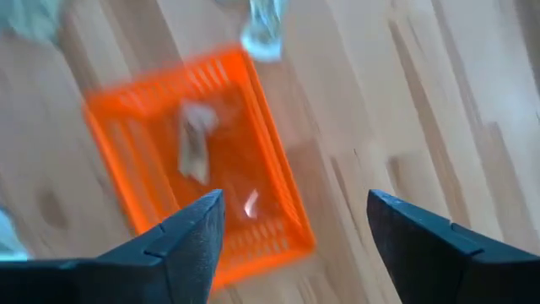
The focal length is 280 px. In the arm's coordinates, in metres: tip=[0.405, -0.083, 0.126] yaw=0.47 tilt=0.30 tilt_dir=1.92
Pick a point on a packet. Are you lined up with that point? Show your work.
Packet: pixel (194, 138)
Going straight down, the gripper lands at: (286, 173)
Offset right in the picture ~ -0.073 m
Offset up in the picture ~ 0.022 m
Picture right, in the arm's axes = (cos(yaw), sin(yaw)) = (cos(0.47), sin(0.47)) = (0.892, 0.453)
Picture up, in the arm's axes = (-sin(yaw), cos(yaw)) = (-0.453, 0.892)
Move = offset right * picture right + offset up * picture up = -0.073 * (0.892, 0.453) + 0.022 * (-0.453, 0.892) = (-0.075, -0.013) m
New position = tip + move = (0.405, -0.083) + (-0.075, -0.013) = (0.330, -0.096) m
Distance to move = sqrt((-0.075)**2 + (-0.013)**2) = 0.076 m
Lined up (within 0.02 m)? 0.076 >= 0.02, so no
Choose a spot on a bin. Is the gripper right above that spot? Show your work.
Bin: pixel (290, 224)
Going straight down, the gripper lands at: (286, 173)
Offset right in the picture ~ 0.007 m
Offset up in the picture ~ -0.048 m
Picture right, in the arm's axes = (cos(yaw), sin(yaw)) = (cos(0.47), sin(0.47)) = (0.892, 0.453)
Picture up, in the arm's axes = (-sin(yaw), cos(yaw)) = (-0.453, 0.892)
Move = offset right * picture right + offset up * picture up = 0.007 * (0.892, 0.453) + (-0.048) * (-0.453, 0.892) = (0.028, -0.040) m
New position = tip + move = (0.405, -0.083) + (0.028, -0.040) = (0.433, -0.123) m
Distance to move = sqrt(0.028**2 + (-0.040)**2) = 0.049 m
Lined up (within 0.02 m)? 0.049 >= 0.02, so no
